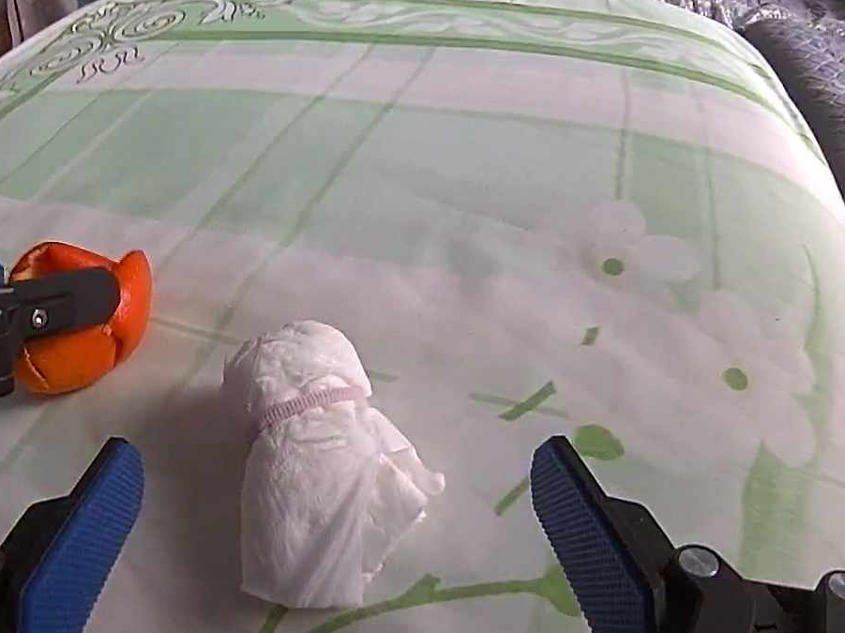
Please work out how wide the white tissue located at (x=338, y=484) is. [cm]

Probably around 4.3 cm.

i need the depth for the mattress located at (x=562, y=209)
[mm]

Its depth is about 228 mm.

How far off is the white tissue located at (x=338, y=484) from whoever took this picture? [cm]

It's 12.7 cm away.

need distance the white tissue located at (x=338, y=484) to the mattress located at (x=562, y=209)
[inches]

That's roughly 6.2 in.

